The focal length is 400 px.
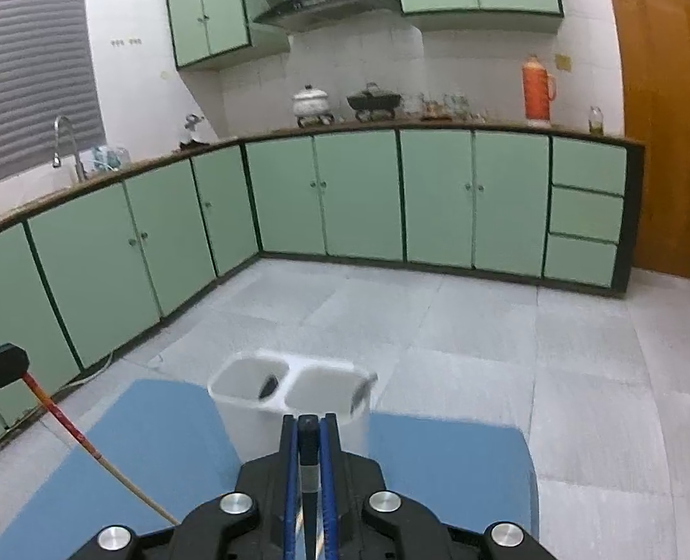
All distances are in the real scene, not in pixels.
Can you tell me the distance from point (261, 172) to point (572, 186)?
5.531ft

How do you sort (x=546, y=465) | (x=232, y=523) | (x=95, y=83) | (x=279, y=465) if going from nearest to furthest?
(x=232, y=523)
(x=279, y=465)
(x=546, y=465)
(x=95, y=83)

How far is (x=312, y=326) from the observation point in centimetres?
169.0

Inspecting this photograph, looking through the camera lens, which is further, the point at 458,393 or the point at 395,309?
the point at 395,309

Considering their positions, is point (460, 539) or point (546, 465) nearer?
point (460, 539)

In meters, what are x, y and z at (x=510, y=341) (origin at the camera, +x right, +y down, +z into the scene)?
(0.658, 0.227, 1.458)

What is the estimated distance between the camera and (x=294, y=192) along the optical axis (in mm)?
2233

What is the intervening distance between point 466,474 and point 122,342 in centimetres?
164.7

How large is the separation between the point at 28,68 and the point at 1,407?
1.682 meters

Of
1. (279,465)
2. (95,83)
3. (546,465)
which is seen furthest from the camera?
(95,83)

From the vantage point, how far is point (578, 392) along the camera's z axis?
45.17 inches

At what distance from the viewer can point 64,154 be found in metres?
1.650

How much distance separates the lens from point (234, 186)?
7.262 feet

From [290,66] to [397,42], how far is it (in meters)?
0.763

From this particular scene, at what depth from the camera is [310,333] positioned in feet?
5.382

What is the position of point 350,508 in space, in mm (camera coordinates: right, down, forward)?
(2, 49, 75)

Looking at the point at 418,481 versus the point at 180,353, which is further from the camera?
the point at 180,353

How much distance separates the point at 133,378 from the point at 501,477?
149.2 centimetres

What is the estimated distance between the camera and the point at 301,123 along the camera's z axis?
227.3cm

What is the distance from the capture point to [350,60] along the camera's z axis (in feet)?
7.445

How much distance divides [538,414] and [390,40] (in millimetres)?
2172

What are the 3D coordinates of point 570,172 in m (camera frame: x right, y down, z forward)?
(1.035, -0.513, 1.559)

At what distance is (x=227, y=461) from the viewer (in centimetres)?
41.5
